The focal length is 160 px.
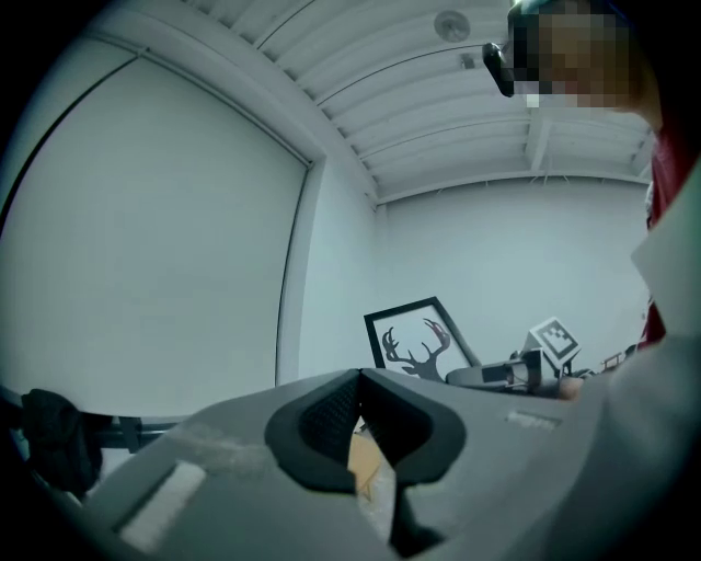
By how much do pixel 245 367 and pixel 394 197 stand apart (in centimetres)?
190.5

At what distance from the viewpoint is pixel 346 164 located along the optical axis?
1325 mm

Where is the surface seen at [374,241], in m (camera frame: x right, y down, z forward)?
(0.224, -0.418, 1.672)

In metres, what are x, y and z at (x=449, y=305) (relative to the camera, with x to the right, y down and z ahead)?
(0.918, 0.219, 1.424)

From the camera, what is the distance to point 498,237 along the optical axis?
1249 millimetres

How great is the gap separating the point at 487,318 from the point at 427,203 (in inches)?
52.73

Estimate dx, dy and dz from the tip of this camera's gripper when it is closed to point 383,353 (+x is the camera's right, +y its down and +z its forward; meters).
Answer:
(0.044, 0.065, 0.148)

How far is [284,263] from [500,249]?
1.840 metres

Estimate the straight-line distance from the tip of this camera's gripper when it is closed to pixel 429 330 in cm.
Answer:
21.0

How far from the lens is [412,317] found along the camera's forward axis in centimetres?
30.1

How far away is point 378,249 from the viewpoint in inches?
66.92

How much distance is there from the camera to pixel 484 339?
118.3cm

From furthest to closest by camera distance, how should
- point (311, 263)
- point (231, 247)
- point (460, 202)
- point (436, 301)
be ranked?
1. point (460, 202)
2. point (311, 263)
3. point (231, 247)
4. point (436, 301)

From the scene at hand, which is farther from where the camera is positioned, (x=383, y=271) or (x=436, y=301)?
(x=383, y=271)

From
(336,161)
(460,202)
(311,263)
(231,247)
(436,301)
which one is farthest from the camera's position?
(460,202)

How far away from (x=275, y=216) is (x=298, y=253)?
0.285 meters

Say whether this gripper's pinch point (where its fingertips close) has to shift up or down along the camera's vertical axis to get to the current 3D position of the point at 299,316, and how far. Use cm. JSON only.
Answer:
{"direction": "down", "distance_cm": 12.4}

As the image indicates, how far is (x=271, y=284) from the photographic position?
886 mm

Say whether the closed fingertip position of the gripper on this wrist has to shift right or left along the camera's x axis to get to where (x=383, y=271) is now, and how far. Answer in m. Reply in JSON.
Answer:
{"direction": "right", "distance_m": 0.314}

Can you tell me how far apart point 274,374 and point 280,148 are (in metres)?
1.515

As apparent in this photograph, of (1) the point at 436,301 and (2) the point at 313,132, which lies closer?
(1) the point at 436,301

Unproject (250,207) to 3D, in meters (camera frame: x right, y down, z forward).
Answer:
(-0.572, -0.418, 0.797)

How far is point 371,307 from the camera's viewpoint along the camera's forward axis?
58.91 inches

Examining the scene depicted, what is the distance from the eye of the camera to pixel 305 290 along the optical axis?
2.890ft

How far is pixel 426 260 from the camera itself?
5.246ft

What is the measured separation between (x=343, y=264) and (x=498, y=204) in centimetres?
167.9
